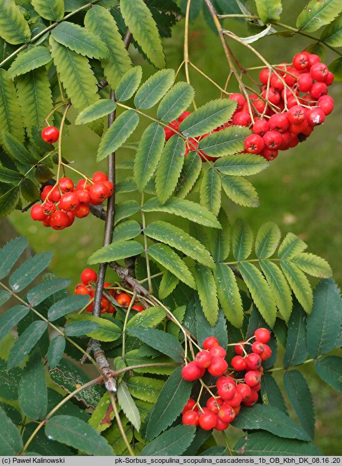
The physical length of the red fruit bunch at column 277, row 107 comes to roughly 0.10m.
